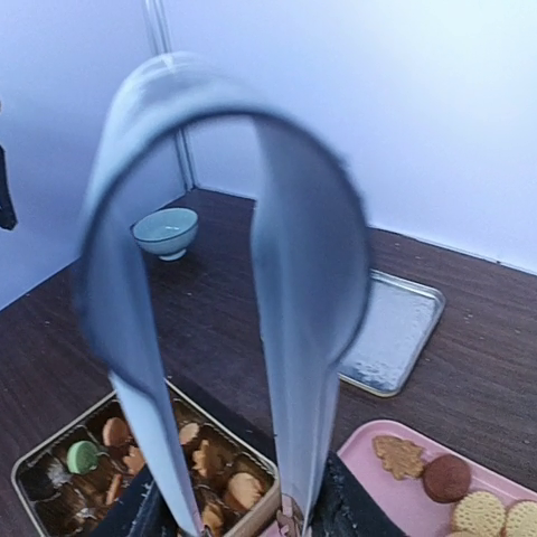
> Suppose a camera move to centre the pink rectangular tray at [420, 517] is too large. Which side of centre will the pink rectangular tray at [420, 517] end up on, left or right?
left
> Would shoving the tan cookie at [401, 455] rightward bring it closer to the middle of the picture?
no
> Which way, left or right, should you tell someone standing in front of the camera and facing it to turn so the pink rectangular tray at [420, 517] is straight ahead?
left
> Should a planner that only sees the left half of the picture be able to grasp the silver tray at [405, 308]?
no
